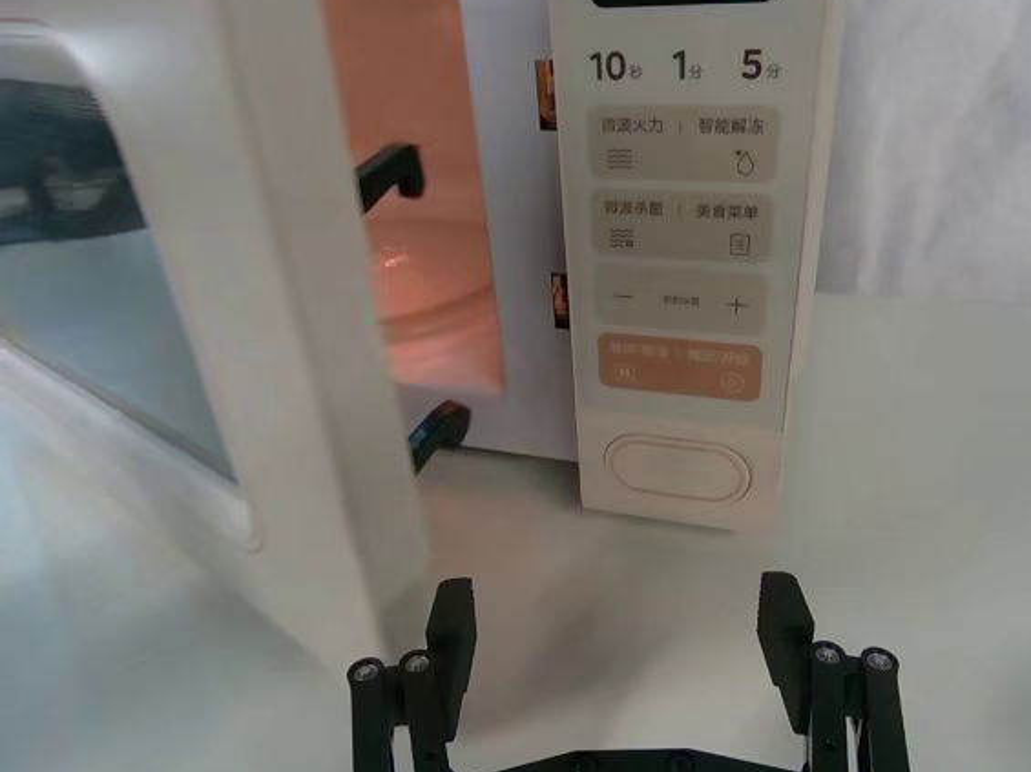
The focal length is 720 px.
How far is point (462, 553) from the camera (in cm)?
30.3
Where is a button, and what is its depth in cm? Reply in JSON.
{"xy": [650, 464], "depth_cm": 28.1}
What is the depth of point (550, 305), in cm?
26.3
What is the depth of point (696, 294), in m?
0.241
